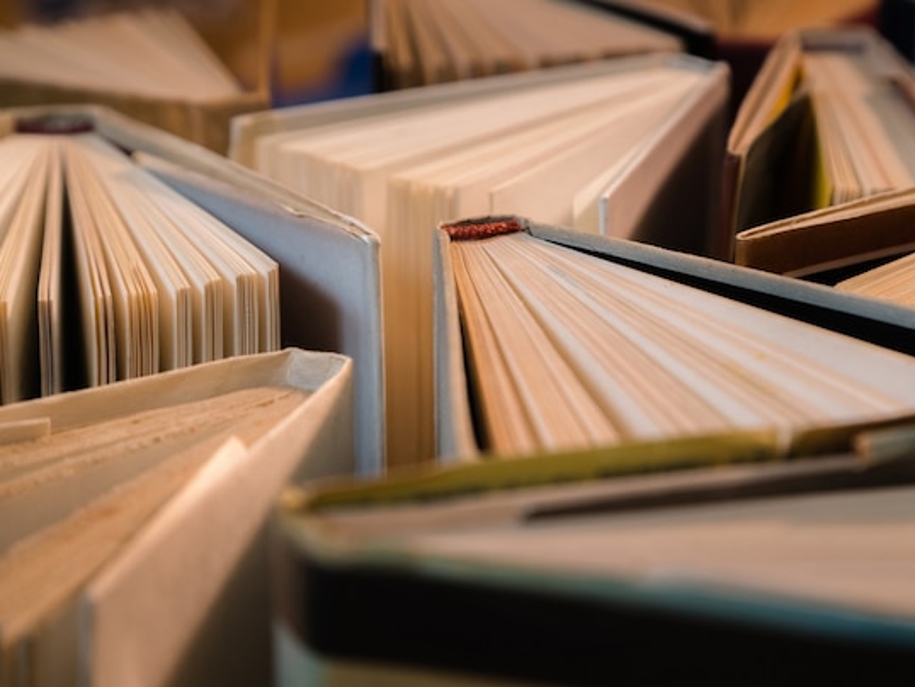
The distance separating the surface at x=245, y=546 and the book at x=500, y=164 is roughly nineteen centimetres.
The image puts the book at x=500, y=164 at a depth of fifty-three centimetres.
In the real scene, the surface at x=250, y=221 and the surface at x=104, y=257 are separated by four centimetres, point to point.
